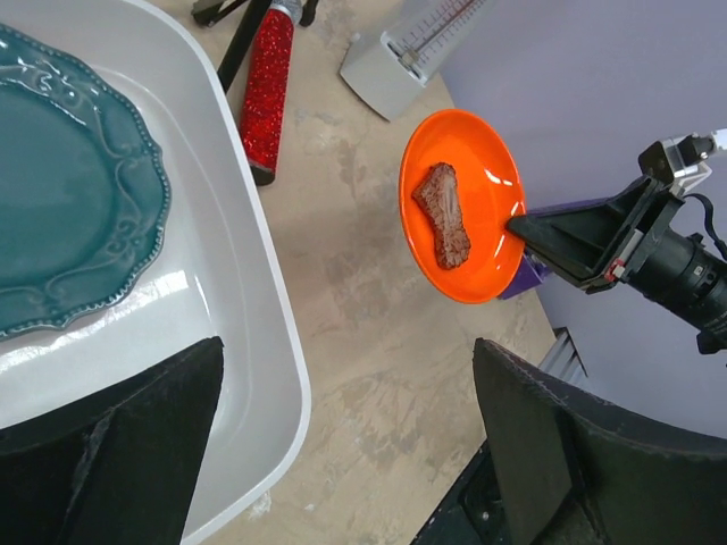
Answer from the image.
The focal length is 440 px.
Question: How far across, left or right, is the teal plate at (84, 184) from the jaws? Roughly is fine.
Answer: left 7 inches

Question: What's the horizontal offset of the white tub at (212, 283) from the tool tip in this view? Roughly is fine.
Answer: left 5 inches

Question: How much lateral travel brings the tool tip in line with the orange plate at (452, 136)? Roughly is fine.
Answer: right 3 inches

